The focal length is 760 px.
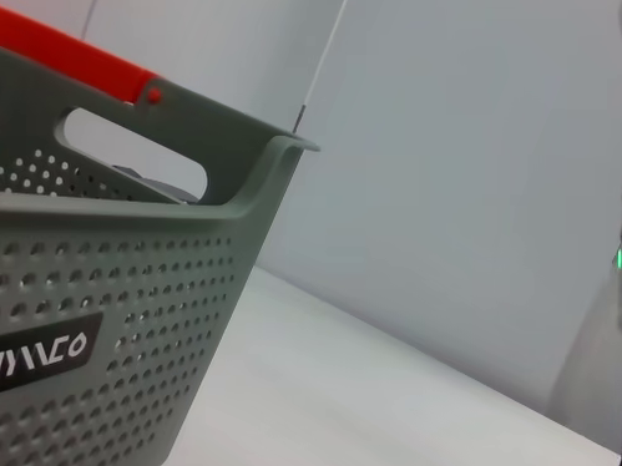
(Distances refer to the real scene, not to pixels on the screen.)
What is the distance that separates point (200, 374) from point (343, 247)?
52.9cm

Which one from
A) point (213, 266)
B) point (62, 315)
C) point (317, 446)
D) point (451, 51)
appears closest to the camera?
point (62, 315)

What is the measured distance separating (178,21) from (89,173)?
241 mm

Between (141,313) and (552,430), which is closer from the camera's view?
(141,313)

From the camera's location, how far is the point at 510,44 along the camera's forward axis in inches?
32.84

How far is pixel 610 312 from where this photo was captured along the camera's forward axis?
81.4 cm

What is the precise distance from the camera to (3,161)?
0.48 m

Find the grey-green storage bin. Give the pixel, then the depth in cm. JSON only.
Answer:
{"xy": [115, 328], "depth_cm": 28.8}

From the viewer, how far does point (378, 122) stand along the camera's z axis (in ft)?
2.91

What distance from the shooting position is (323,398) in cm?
59.6

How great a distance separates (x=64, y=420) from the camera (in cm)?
28.4

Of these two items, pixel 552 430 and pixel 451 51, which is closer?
pixel 552 430

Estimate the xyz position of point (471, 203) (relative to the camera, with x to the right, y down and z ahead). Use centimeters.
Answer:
(18.1, -3.3, 85.5)

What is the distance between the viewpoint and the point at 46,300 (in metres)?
0.24

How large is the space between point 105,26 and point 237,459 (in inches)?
13.30

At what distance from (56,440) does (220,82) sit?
516 millimetres

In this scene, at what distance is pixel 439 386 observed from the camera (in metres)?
0.74

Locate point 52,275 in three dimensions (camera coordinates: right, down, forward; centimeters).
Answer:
(-8.2, 1.4, 24.4)
